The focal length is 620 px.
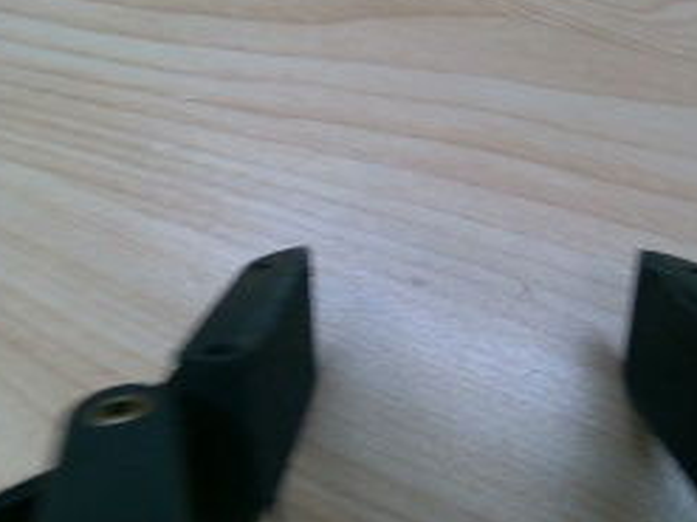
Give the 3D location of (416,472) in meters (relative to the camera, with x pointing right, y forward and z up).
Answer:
(0.011, 0.098, -0.034)

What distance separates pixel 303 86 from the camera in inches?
5.69

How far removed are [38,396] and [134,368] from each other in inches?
0.64

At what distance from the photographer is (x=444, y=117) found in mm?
136

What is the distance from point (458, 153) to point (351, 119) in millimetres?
25

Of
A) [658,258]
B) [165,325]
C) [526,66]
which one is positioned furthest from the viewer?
[526,66]

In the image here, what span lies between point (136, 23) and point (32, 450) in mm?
105

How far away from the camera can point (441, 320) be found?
4.36 inches

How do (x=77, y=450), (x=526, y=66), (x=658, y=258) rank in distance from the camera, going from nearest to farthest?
1. (x=77, y=450)
2. (x=658, y=258)
3. (x=526, y=66)

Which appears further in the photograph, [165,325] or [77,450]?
[165,325]

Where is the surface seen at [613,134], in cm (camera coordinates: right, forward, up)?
(5.8, 12.9, 2.8)

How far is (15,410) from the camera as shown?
111 millimetres

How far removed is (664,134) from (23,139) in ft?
0.461

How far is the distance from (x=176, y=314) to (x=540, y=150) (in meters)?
0.081

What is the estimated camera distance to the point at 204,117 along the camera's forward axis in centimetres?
14.2

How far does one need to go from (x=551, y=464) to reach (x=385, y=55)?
100 millimetres

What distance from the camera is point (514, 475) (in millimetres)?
95

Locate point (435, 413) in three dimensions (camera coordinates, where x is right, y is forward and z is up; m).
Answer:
(0.015, 0.102, -0.026)

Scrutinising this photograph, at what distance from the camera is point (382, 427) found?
10.2 centimetres

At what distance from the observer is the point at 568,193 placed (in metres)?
0.122

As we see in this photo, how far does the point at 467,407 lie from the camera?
0.102 m
